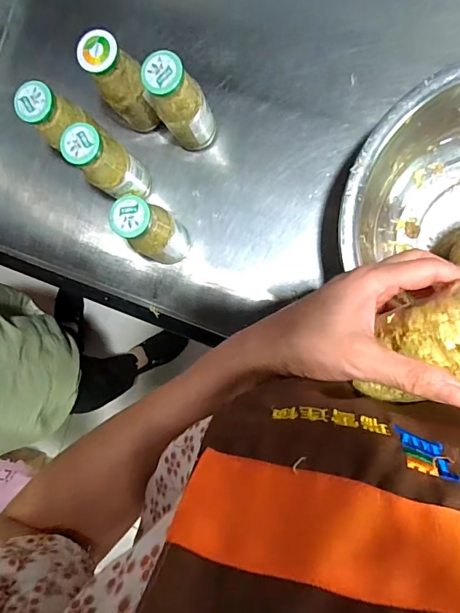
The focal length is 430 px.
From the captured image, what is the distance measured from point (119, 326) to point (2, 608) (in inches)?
54.37

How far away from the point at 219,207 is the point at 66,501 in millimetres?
471

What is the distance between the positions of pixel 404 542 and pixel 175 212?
59.1 cm

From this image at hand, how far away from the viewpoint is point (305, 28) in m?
0.64

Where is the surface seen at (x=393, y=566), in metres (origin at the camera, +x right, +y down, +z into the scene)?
(0.051, 0.081, 0.135)

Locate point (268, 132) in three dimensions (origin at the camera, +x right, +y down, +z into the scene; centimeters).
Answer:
(5.7, -25.6, 63.5)

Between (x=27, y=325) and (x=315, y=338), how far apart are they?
0.68m

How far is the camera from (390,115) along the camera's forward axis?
0.50 metres

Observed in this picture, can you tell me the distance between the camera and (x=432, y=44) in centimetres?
59.6

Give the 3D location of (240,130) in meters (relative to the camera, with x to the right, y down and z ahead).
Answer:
(0.016, -0.262, 0.641)

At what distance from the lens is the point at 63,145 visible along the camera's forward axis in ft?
1.65

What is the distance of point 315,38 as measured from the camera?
2.069 ft

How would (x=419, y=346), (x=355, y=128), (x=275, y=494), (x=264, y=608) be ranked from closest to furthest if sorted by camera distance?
1. (x=264, y=608)
2. (x=275, y=494)
3. (x=419, y=346)
4. (x=355, y=128)

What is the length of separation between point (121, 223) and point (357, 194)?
0.911 ft

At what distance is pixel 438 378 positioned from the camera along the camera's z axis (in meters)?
0.24

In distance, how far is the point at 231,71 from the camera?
2.112ft

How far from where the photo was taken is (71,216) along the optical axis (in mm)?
689

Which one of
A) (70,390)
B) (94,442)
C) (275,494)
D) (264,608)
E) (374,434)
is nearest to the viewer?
(264,608)

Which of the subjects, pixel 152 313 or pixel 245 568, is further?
pixel 152 313

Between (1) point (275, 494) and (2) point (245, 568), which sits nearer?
(2) point (245, 568)

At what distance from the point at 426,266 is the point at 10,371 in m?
0.65

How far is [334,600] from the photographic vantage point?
5.03 inches
